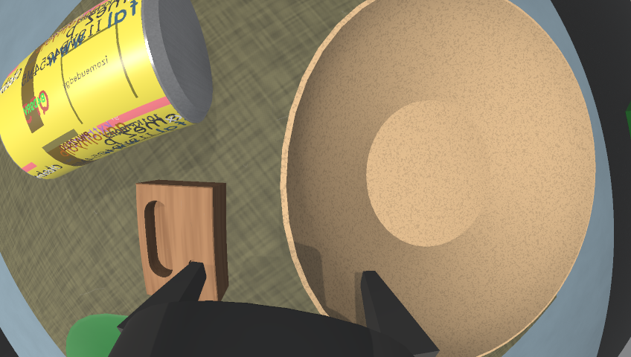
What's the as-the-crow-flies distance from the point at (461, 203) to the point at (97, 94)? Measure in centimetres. 19
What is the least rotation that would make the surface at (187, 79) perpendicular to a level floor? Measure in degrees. 0
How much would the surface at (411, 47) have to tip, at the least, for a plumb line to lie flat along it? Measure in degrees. 36
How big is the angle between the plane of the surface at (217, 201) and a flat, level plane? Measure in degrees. 90
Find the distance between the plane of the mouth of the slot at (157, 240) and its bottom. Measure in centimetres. 1
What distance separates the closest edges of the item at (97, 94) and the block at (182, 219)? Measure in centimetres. 2
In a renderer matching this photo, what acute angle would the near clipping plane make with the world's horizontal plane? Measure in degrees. 6
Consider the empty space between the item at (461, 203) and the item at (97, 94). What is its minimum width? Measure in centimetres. 4
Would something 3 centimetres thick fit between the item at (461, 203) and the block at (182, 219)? yes
